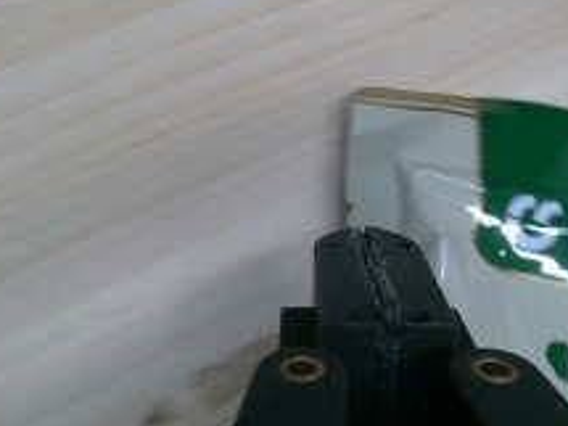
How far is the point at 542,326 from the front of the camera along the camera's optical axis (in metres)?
0.098

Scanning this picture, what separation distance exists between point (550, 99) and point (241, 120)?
0.255 feet

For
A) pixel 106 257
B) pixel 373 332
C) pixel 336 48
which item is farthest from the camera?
pixel 336 48

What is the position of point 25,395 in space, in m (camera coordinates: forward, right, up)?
(0.113, -0.051, -0.036)

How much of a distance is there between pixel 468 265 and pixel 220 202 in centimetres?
5.6

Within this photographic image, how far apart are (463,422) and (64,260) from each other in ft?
0.298

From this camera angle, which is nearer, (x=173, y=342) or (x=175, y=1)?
(x=173, y=342)

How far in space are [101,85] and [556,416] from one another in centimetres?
12.3

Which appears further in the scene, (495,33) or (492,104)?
(495,33)

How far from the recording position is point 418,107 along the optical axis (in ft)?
0.406

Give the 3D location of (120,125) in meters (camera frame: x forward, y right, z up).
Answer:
(0.138, -0.038, 0.020)

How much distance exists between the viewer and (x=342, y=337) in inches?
2.96

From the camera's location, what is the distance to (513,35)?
15.1 centimetres

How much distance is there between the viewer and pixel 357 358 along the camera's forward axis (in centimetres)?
7.5

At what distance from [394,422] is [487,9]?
0.121 meters

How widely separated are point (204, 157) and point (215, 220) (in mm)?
16

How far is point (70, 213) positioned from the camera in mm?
129

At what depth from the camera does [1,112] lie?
0.140 metres

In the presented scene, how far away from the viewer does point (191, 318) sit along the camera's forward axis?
0.392 feet

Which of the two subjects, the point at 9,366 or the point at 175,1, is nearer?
the point at 9,366

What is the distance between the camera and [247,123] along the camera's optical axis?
139 millimetres

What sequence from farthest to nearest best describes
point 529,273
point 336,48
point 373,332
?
point 336,48, point 529,273, point 373,332

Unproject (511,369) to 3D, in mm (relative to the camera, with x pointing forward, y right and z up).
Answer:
(69, 28, -19)
